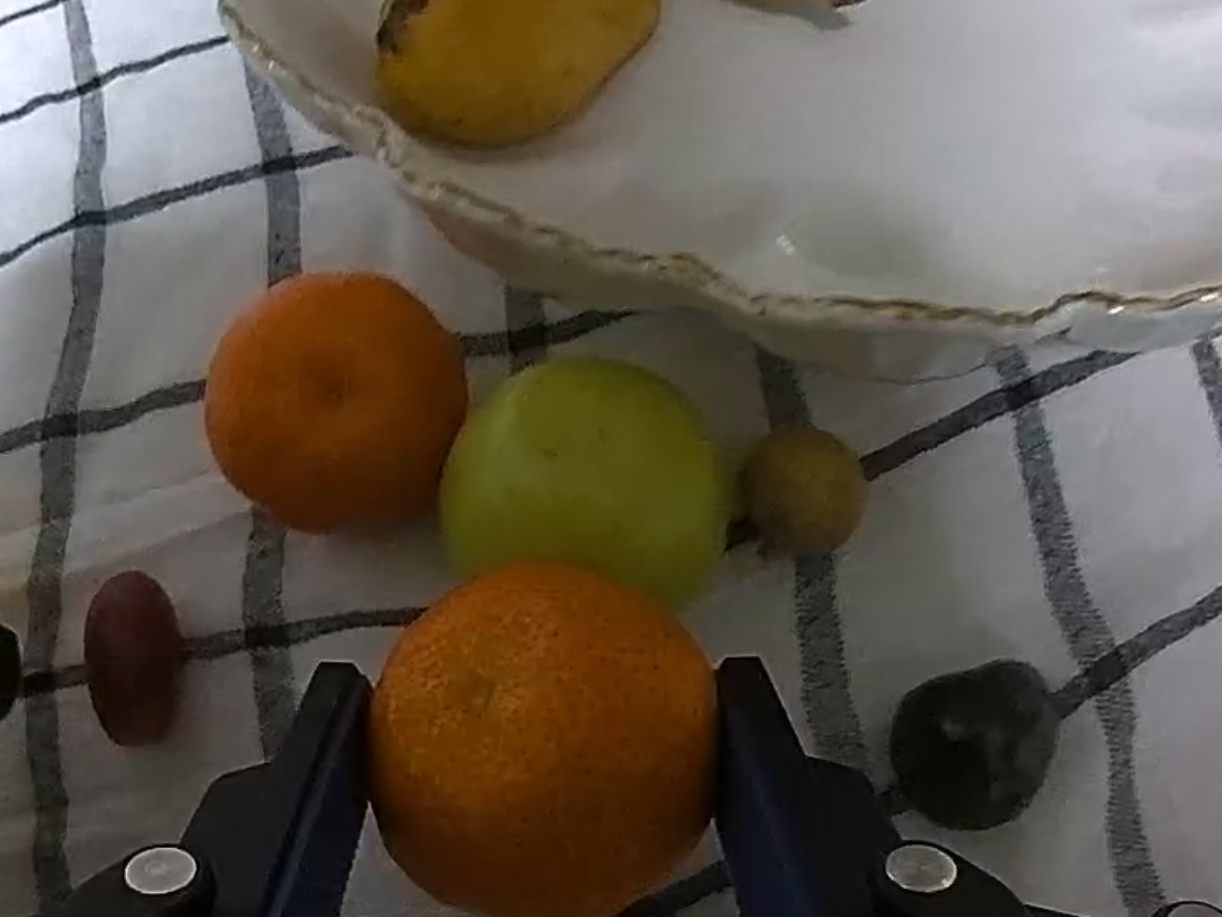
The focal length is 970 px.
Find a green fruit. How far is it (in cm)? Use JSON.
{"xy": [587, 460], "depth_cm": 14.5}
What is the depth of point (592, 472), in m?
0.144
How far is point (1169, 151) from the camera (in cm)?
18.7
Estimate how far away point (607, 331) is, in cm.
20.0
